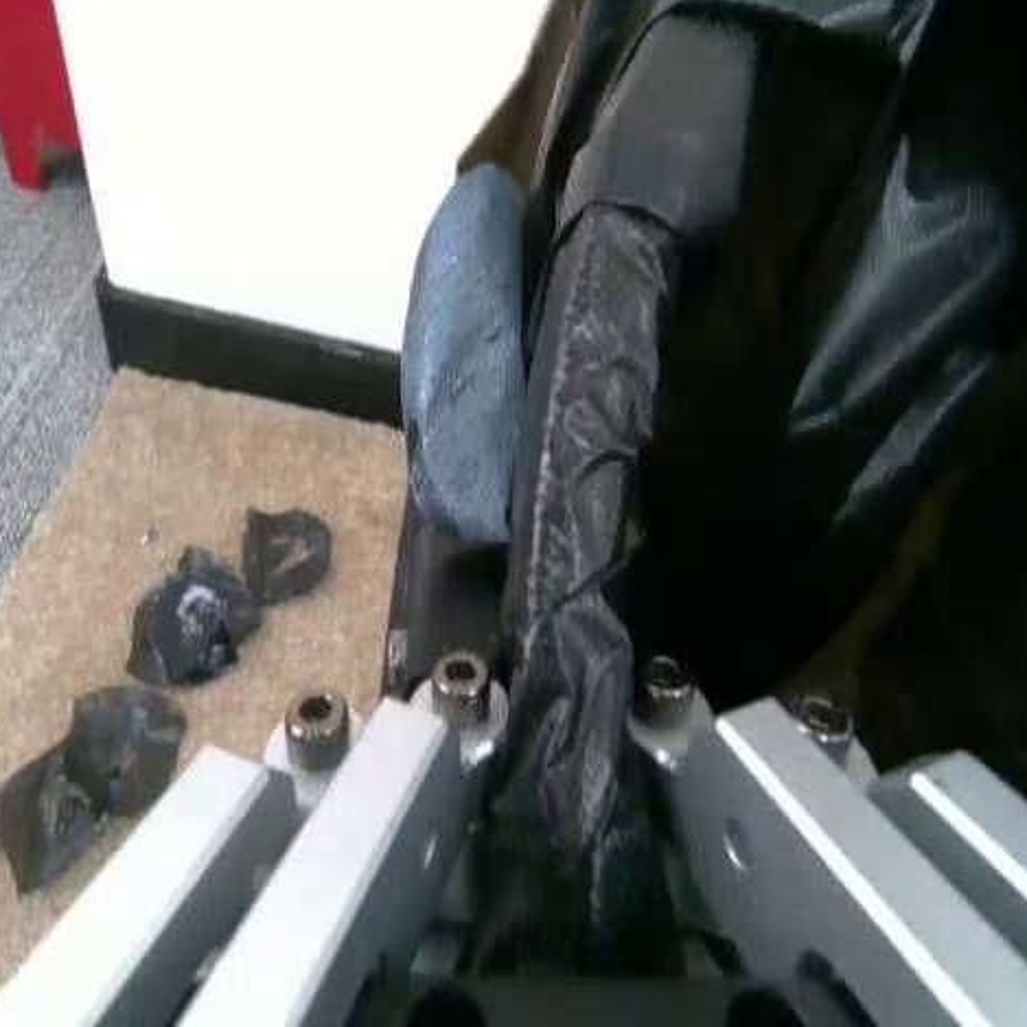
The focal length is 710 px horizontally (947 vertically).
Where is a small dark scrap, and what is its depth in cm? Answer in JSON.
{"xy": [287, 550], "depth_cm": 49.0}
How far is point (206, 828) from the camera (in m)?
0.073
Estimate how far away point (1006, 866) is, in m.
0.068
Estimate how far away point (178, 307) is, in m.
0.534
